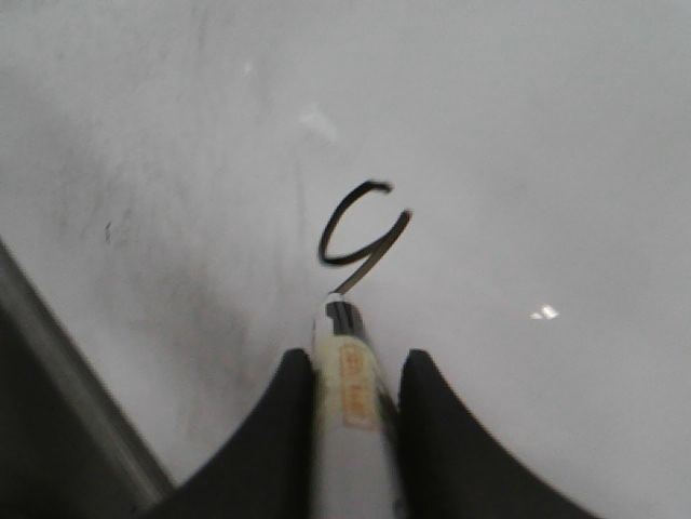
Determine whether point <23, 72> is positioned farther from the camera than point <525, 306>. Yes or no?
Yes.
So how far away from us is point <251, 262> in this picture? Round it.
0.20 metres.
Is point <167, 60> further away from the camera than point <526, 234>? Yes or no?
Yes.
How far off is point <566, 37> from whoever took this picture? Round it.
0.15 metres.
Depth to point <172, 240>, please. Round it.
0.21 metres.
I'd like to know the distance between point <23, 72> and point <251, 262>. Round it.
0.16 metres.
